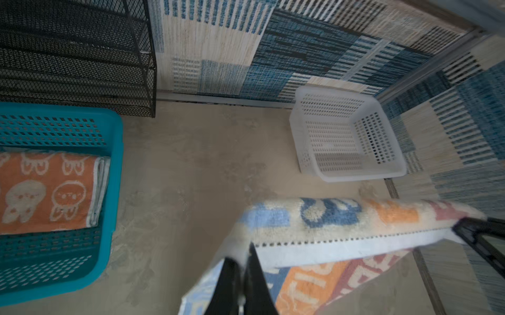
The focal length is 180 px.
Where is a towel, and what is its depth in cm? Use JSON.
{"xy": [53, 185], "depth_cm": 31.7}
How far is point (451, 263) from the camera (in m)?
0.528
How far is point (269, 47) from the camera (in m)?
0.443
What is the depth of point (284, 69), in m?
0.516
